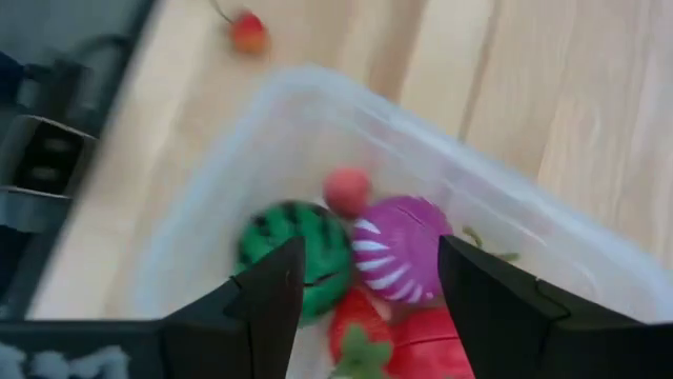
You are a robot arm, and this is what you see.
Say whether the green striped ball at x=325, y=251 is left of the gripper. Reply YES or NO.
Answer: YES
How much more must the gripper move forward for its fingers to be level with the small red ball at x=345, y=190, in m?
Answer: About 0.07 m
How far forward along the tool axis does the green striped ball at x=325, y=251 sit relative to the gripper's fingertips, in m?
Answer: About 0.03 m
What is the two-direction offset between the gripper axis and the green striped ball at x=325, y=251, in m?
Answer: Left 0.02 m; down 0.02 m
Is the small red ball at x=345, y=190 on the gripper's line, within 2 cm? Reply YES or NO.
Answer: YES
